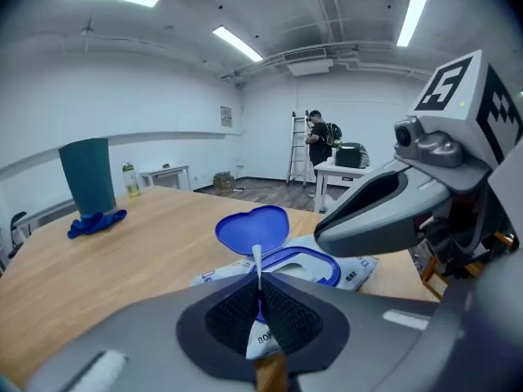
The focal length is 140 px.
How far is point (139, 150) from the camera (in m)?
2.007
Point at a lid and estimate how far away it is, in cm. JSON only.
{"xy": [264, 227], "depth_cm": 19.6}
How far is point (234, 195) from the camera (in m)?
2.960
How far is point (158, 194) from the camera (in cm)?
57.8
